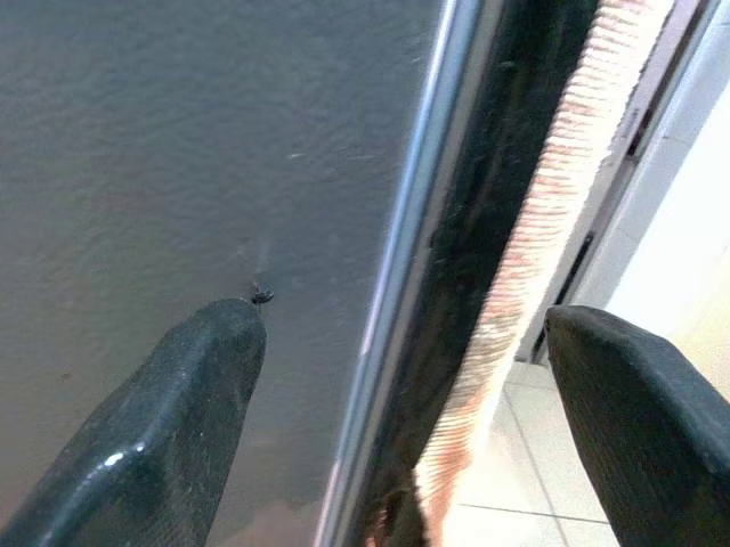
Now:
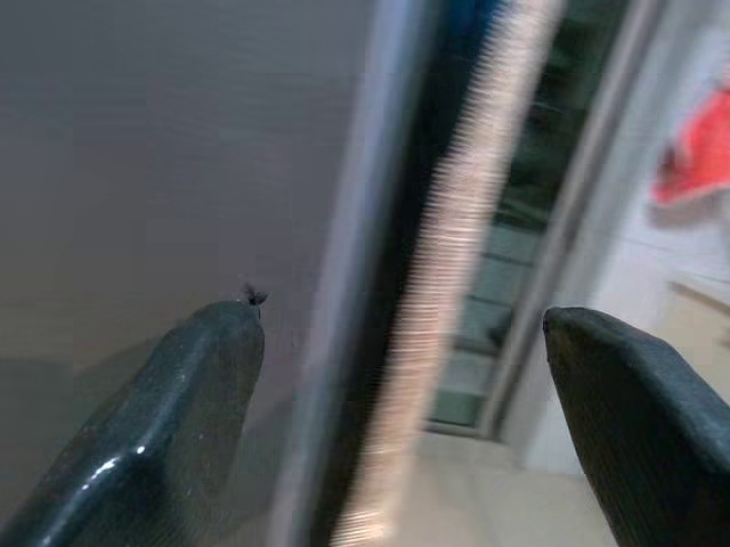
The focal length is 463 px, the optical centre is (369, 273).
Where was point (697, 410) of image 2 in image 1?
on the gripper
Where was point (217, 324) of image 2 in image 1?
on the gripper
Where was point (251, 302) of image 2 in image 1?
on the gripper
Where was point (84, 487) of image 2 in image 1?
on the gripper
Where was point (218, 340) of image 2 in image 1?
on the gripper
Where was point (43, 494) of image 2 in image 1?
on the gripper
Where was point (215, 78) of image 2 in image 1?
out of view
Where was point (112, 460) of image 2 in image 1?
on the gripper
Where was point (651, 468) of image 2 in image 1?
on the gripper
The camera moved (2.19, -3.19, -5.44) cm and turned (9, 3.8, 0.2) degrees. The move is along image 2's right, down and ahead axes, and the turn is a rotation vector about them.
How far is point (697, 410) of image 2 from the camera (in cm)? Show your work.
In image 1: it moves with the camera, so can't triangulate
Depth ≈ 6.1 cm
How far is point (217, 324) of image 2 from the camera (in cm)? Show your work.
In image 1: it moves with the camera, so can't triangulate
Depth ≈ 8.0 cm
